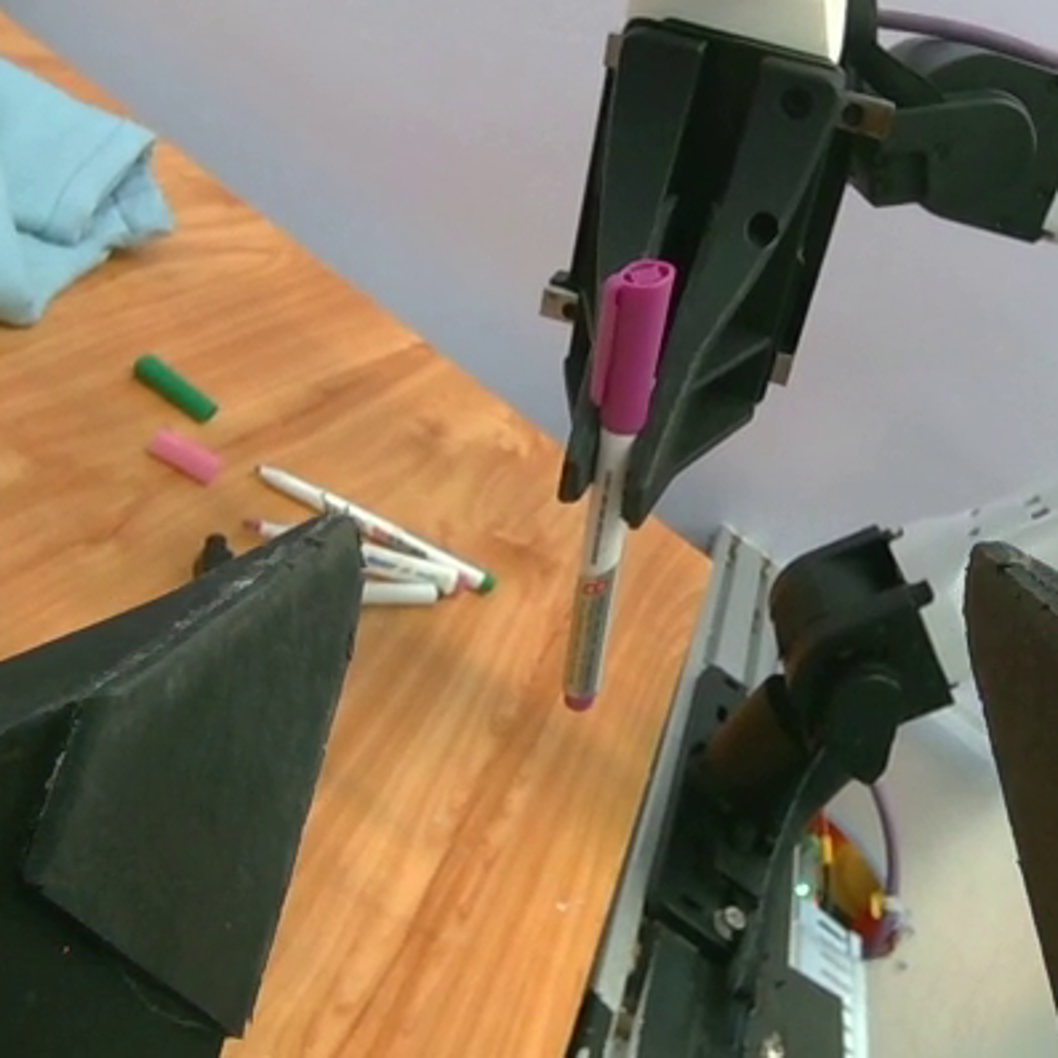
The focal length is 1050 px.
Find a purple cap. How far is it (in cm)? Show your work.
Location: (638, 291)
Edge pixels: (611, 429), (643, 262)
Apparent size = √((643 - 611)² + (429 - 262)²) = 170 px
Real size ≈ 4.0 cm
Depth = focal length · real size / apparent size = 1050 · 4.0 / 170 = 24.7 cm
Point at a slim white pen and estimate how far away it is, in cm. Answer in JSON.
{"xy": [278, 478], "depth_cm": 49.5}
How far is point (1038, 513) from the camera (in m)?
0.460
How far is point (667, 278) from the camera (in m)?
0.228
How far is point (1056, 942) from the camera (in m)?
0.112
